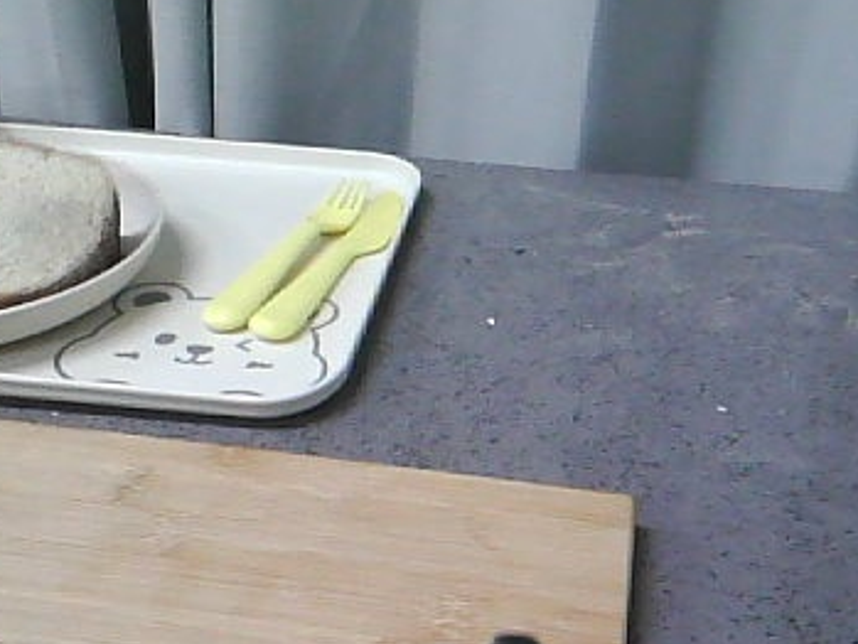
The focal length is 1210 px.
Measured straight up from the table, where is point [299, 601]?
0.018 metres
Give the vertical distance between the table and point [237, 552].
0.017 metres
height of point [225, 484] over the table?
0.018 metres
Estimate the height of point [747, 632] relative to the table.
0.000 metres
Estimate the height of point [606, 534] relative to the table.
0.018 metres
